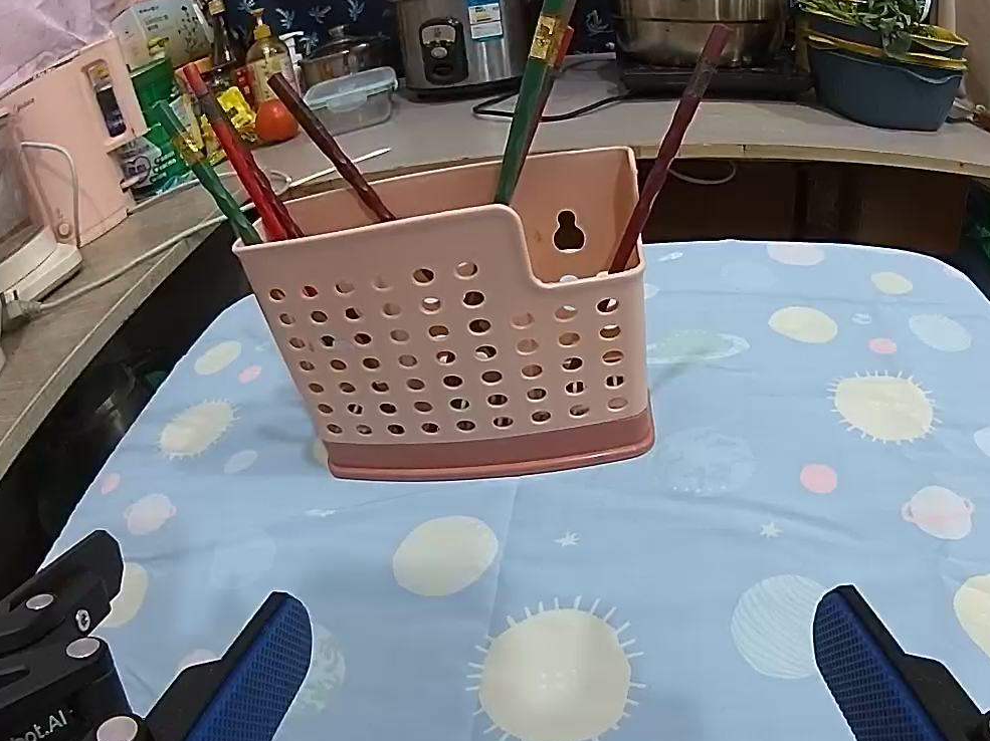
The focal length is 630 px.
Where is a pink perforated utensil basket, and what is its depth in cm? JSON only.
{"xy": [444, 346], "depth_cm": 27.6}
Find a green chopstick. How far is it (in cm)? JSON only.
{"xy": [550, 29], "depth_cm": 19.7}
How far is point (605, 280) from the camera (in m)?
0.26
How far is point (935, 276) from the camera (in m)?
0.44
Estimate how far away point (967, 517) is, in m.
0.26
